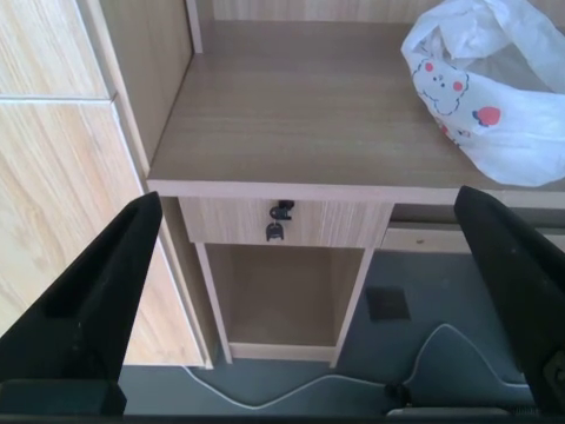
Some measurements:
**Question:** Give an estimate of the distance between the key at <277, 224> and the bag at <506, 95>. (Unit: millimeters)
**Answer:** 313 mm

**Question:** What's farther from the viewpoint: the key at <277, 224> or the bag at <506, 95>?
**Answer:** the key

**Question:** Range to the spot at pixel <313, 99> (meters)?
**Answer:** 0.600 m

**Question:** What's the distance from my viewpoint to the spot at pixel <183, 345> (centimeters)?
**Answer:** 85.2 cm

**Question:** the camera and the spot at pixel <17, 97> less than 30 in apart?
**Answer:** yes

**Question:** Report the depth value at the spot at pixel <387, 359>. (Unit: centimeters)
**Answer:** 103.1 cm

